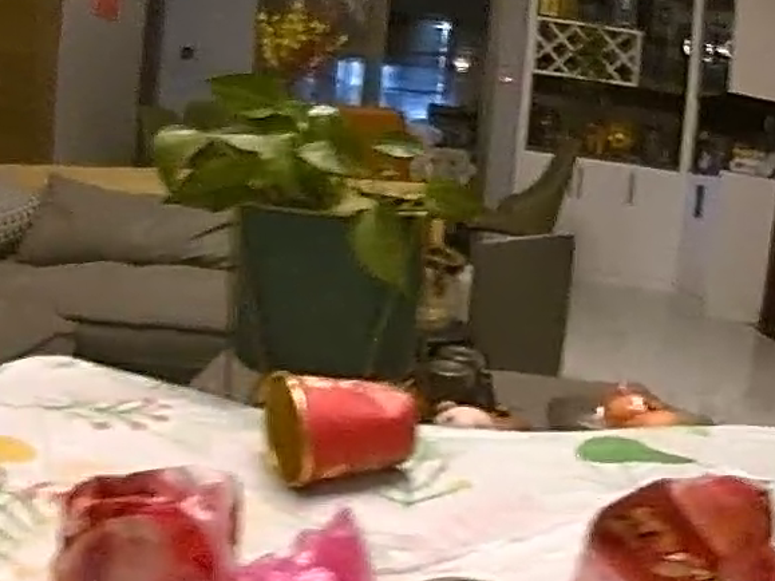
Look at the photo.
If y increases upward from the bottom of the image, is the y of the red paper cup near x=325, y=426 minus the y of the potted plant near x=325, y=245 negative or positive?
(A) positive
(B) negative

B

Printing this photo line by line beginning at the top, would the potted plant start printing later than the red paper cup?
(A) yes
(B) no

B

